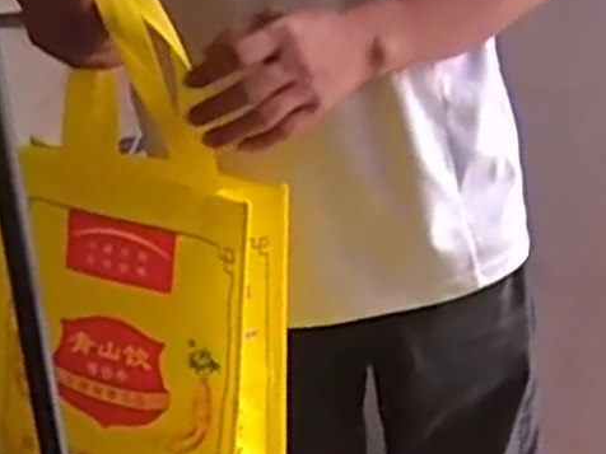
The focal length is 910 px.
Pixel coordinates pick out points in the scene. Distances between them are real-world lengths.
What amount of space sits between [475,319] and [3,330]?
45.9 cm

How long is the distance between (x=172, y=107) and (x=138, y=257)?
132mm

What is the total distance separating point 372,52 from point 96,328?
1.131 feet

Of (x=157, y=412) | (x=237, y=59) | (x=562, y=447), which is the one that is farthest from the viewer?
(x=562, y=447)

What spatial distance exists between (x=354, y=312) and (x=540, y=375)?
0.707 meters

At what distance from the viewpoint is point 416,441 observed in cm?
107.6

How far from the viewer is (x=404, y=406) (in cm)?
104.4

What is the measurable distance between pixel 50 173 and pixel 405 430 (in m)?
0.507

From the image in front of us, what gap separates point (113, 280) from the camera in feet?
2.633

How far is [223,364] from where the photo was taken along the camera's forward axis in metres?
0.754

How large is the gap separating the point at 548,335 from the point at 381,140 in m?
0.768

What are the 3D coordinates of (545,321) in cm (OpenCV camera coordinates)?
(39.8, 15.4, 147.1)

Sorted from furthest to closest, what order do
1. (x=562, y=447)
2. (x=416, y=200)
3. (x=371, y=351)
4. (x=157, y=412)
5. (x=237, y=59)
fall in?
1. (x=562, y=447)
2. (x=371, y=351)
3. (x=416, y=200)
4. (x=157, y=412)
5. (x=237, y=59)

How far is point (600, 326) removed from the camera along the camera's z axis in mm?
1428

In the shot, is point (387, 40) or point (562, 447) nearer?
point (387, 40)

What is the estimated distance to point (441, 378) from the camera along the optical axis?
100.1 cm

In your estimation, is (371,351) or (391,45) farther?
(371,351)

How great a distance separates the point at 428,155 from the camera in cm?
90.8

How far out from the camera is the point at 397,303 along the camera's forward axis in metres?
0.942

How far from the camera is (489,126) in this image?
3.116 feet

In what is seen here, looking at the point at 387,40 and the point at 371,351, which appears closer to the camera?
the point at 387,40

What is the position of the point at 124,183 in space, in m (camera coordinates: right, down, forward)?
(-0.156, -0.037, 0.810)

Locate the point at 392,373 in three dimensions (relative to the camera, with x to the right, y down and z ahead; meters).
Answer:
(0.101, 0.165, 1.017)
